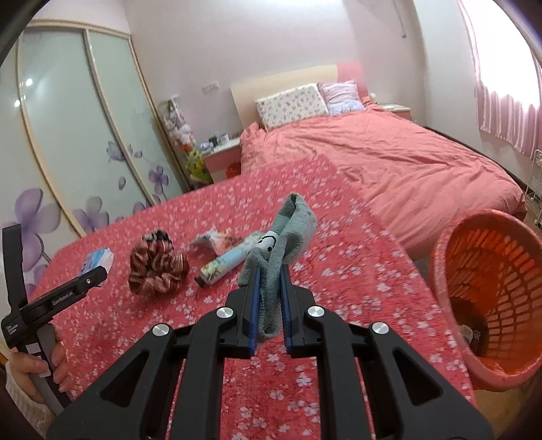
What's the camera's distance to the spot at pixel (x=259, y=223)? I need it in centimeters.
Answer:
32.3 cm
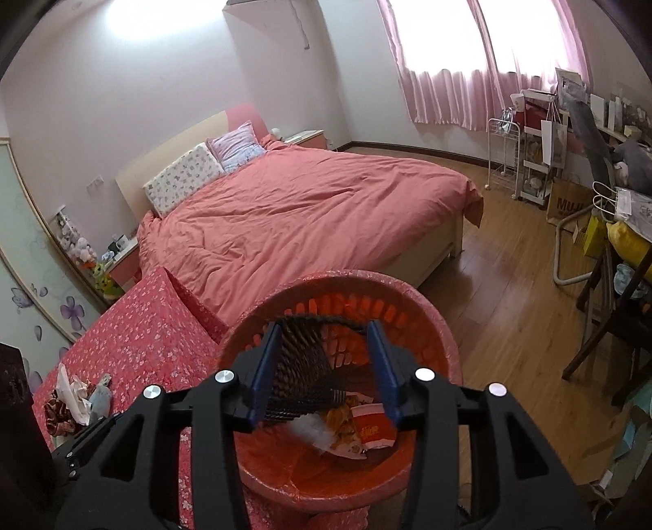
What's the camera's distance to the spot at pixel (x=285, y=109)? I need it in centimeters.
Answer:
222.2 cm
